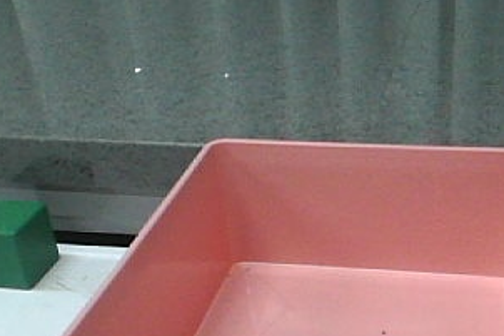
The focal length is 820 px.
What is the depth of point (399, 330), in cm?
55.3
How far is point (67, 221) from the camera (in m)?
0.668
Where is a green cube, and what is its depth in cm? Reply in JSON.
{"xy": [7, 239], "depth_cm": 59.8}
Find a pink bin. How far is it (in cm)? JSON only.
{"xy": [302, 276], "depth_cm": 61.4}
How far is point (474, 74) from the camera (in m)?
0.724
